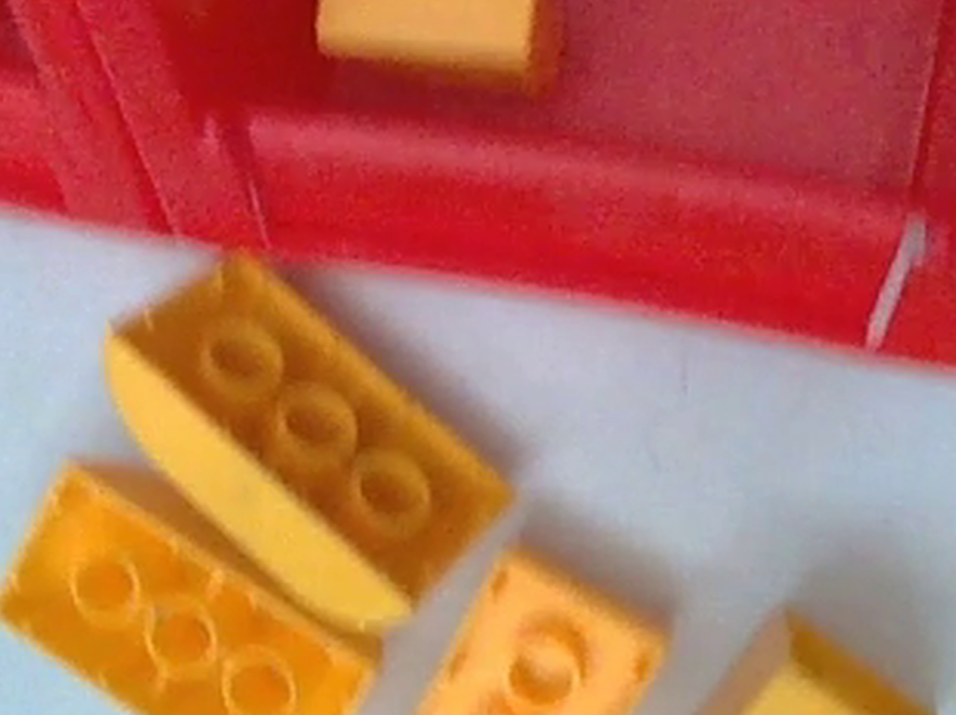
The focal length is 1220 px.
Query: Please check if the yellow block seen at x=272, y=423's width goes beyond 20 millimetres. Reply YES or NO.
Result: YES.
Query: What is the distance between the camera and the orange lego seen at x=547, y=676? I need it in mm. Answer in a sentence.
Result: I'd estimate 204 millimetres.
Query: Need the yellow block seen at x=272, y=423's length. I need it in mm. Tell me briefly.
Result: 62 millimetres.
